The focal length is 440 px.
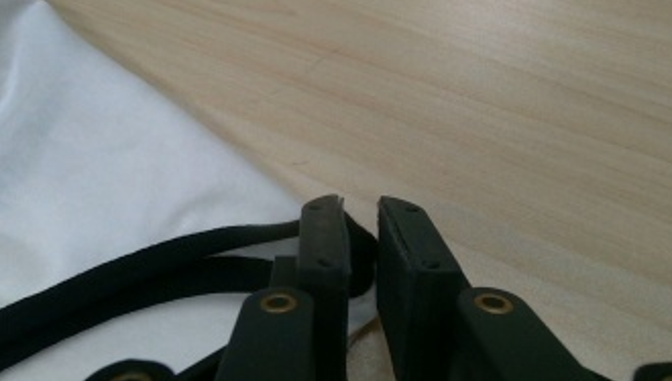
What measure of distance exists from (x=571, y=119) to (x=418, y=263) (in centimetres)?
9.4

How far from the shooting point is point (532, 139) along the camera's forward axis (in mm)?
138

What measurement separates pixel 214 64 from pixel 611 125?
131mm

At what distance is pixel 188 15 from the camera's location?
0.557 feet

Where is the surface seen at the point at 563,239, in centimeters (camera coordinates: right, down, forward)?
(6.2, 1.3, 12.3)

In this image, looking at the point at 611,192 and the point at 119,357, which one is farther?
the point at 611,192

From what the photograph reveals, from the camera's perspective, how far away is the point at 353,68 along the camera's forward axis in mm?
154

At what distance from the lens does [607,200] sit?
128 millimetres

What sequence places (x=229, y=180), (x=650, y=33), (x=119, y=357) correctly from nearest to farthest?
(x=119, y=357) → (x=229, y=180) → (x=650, y=33)

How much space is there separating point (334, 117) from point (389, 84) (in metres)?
0.022

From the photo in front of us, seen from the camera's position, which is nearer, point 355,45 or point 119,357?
point 119,357

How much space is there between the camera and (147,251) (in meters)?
0.100

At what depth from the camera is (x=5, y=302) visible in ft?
0.322

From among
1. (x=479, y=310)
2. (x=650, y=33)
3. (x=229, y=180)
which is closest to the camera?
(x=479, y=310)

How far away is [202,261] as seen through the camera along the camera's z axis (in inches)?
4.00

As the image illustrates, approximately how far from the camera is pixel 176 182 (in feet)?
0.378

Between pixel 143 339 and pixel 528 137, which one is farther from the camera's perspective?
pixel 528 137

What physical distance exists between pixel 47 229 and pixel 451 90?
0.126 meters

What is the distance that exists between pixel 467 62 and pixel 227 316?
0.371 feet

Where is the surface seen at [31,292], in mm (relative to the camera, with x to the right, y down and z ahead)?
(-72, 24, 100)

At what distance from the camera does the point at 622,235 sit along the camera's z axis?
123 millimetres

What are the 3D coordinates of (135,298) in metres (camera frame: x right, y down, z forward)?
(-0.046, 0.025, 0.098)

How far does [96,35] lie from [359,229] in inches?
5.35
